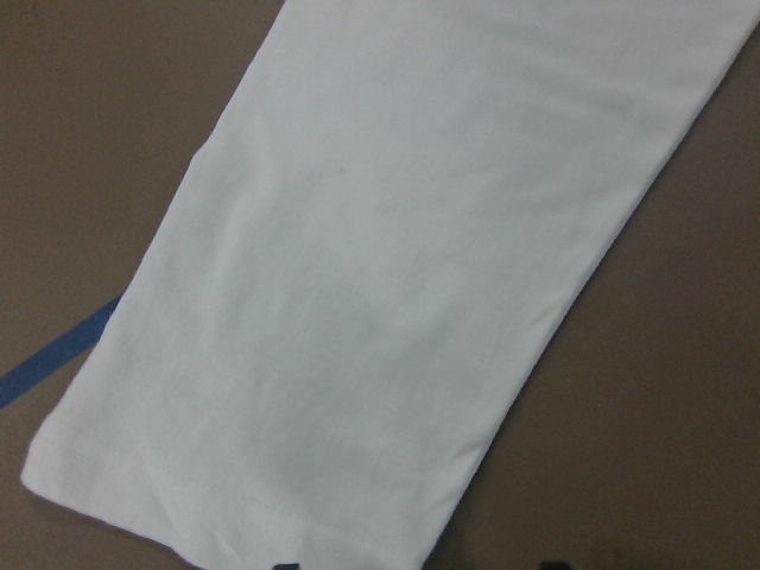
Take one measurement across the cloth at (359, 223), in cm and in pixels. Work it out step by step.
Actual size ~ 14.6 cm
Edge pixels: (213, 133), (548, 340)
Size in the image = sqrt((548 - 213)**2 + (340 - 133)**2) = 394 px
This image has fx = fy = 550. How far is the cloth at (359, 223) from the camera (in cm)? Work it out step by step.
Depth = focal length * actual size / size in the image = 550 * 14.6 / 394 = 20.4 cm
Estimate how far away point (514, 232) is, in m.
0.20
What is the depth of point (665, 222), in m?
0.19
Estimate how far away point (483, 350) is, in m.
0.18
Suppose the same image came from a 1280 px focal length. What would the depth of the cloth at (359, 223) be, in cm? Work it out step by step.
Depth = focal length * actual size / size in the image = 1280 * 14.6 / 394 = 47.4 cm
